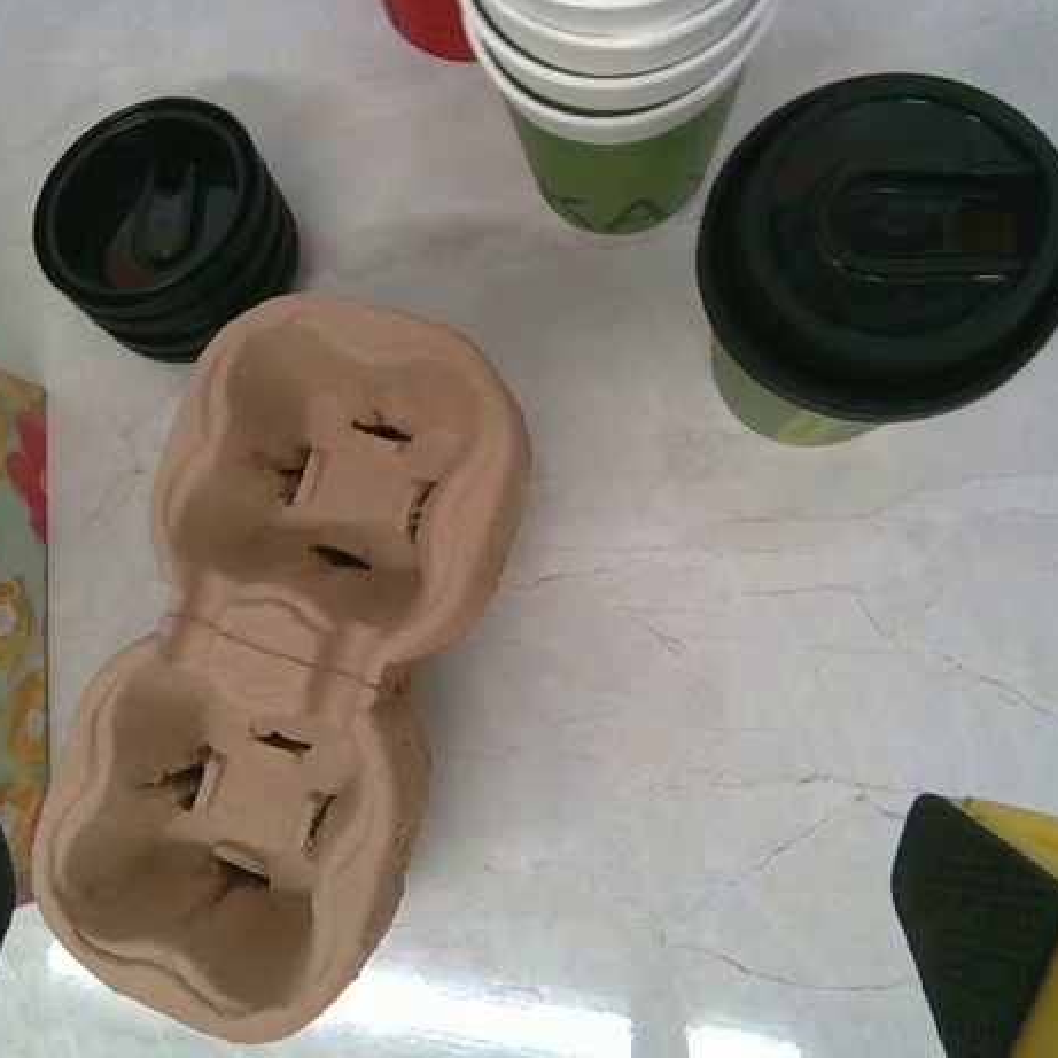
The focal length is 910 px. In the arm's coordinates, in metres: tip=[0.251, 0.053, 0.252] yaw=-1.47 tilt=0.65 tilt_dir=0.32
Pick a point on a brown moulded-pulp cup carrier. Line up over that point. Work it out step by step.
Brown moulded-pulp cup carrier: at (230, 818)
Where the gripper would land: (557, 716)
Gap right in the picture ≈ -0.107 m
Gap up in the picture ≈ -0.029 m
Picture right, in the arm's axes = (cos(yaw), sin(yaw)) = (cos(-1.47), sin(-1.47)) = (0.101, -0.995)
Picture up, in the arm's axes = (-sin(yaw), cos(yaw)) = (0.995, 0.101)
Move = gap right · picture right + gap up · picture up = -0.107 · (0.101, -0.995) + (-0.029) · (0.995, 0.101) = (-0.040, 0.104) m
New position = tip + move = (0.251, 0.053) + (-0.040, 0.104) = (0.211, 0.157) m
Length of the move = √((-0.040)² + 0.104²) = 0.111 m
Already lined up (within 0.02 m)? 0.111 ≥ 0.02, so no
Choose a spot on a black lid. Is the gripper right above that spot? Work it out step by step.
Black lid: at (893, 237)
Where the gripper would land: (557, 716)
Gap right in the picture ≈ 0.089 m
Gap up in the picture ≈ 0.117 m
Picture right, in the arm's axes = (cos(yaw), sin(yaw)) = (cos(-1.47), sin(-1.47)) = (0.101, -0.995)
Picture up, in the arm's axes = (-sin(yaw), cos(yaw)) = (0.995, 0.101)
Move = gap right · picture right + gap up · picture up = 0.089 · (0.101, -0.995) + 0.117 · (0.995, 0.101) = (0.125, -0.077) m
New position = tip + move = (0.251, 0.053) + (0.125, -0.077) = (0.376, -0.024) m
Length of the move = √(0.125² + (-0.077)²) = 0.147 m
Lined up (within 0.02 m)? 0.147 ≥ 0.02, so no
